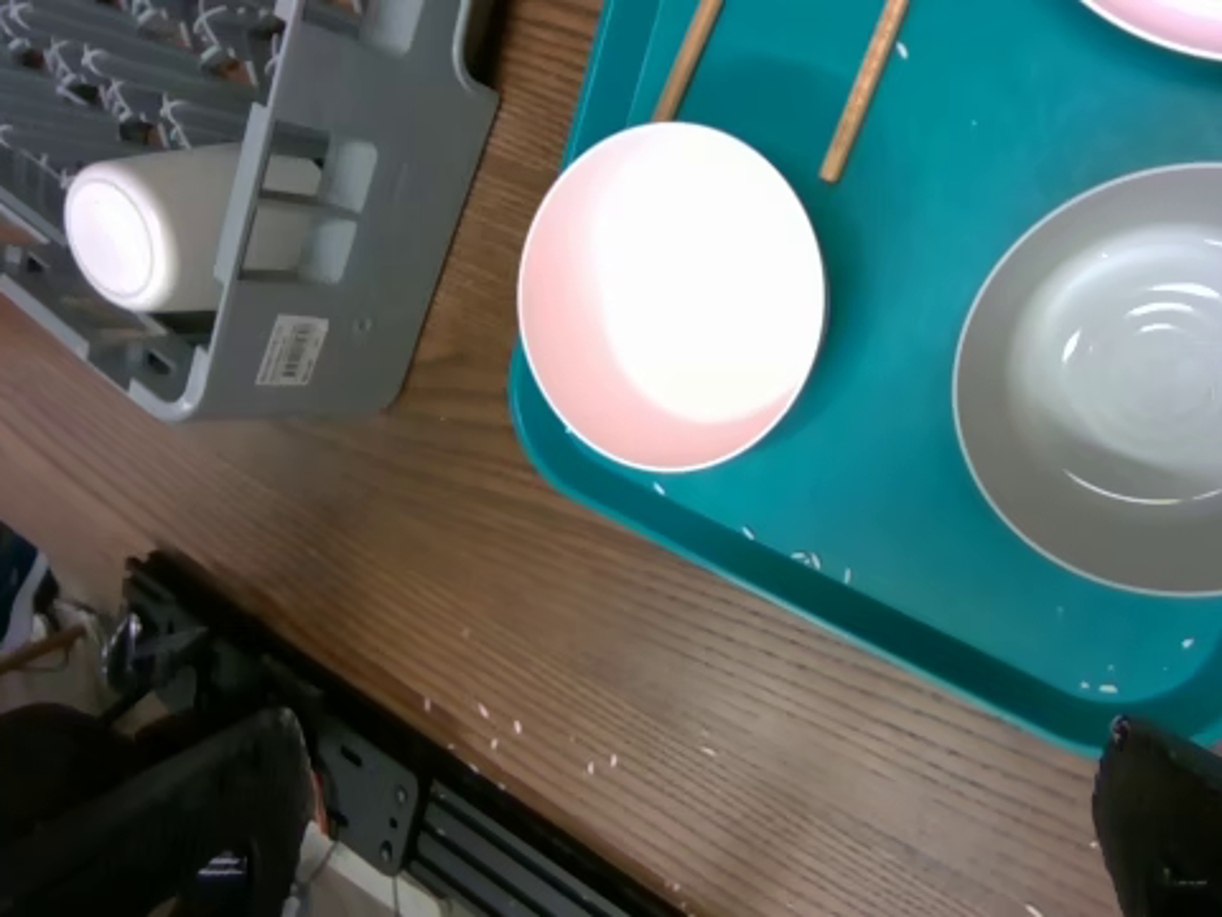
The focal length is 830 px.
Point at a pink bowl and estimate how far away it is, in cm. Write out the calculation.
Pixel: (673, 266)
Edge pixels: (596, 148), (745, 446)
Span in the image = √((745 − 596)² + (446 − 148)²) = 333 px
True span ≈ 11.7 cm
Depth = focal length × true span ÷ span in the image = 830 × 11.7 ÷ 333 = 29.2 cm
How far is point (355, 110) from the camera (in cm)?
30.2
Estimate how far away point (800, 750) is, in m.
0.348
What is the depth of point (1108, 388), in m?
0.271
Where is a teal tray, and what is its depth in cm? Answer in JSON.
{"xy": [1029, 103], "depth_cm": 27.2}
